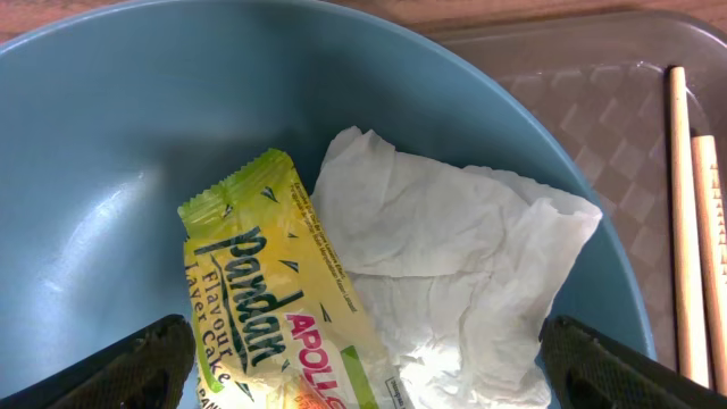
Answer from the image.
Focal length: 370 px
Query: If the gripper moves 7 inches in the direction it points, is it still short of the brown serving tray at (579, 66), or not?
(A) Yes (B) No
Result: B
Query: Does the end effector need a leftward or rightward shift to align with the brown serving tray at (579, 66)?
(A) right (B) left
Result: A
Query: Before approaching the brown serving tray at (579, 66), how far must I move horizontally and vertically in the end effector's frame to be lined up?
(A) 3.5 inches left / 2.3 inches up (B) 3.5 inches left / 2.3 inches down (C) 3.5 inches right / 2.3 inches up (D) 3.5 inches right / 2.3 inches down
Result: C
